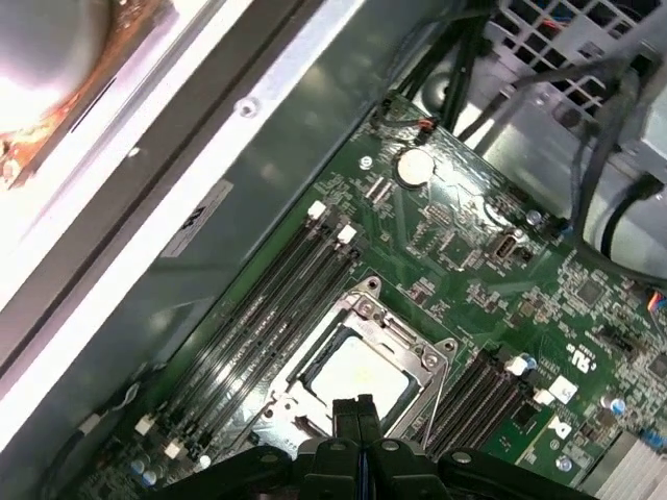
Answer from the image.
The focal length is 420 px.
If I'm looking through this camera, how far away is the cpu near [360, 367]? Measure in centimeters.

22.6

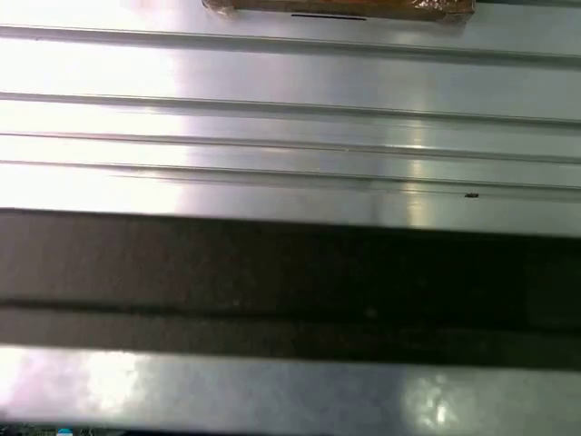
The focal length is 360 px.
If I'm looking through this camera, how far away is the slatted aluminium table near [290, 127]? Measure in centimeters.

21.6

